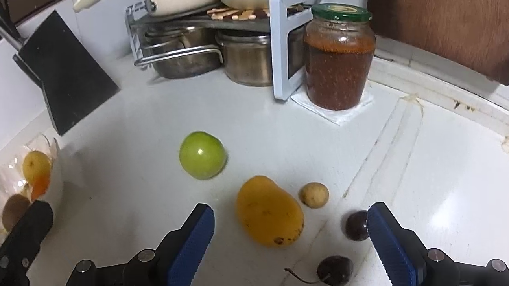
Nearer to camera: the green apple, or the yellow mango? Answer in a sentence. Comparing the green apple and the yellow mango, the smaller distance from the camera belongs to the yellow mango.
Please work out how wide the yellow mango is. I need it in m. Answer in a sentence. To grasp the yellow mango, the gripper must open about 0.048 m.
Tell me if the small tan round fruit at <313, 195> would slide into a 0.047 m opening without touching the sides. Yes.
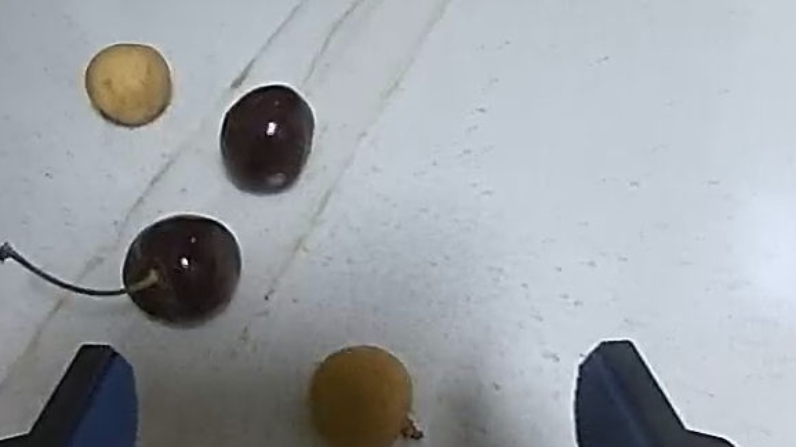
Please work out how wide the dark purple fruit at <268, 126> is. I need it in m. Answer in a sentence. To grasp the dark purple fruit at <268, 126>, the gripper must open about 0.025 m.
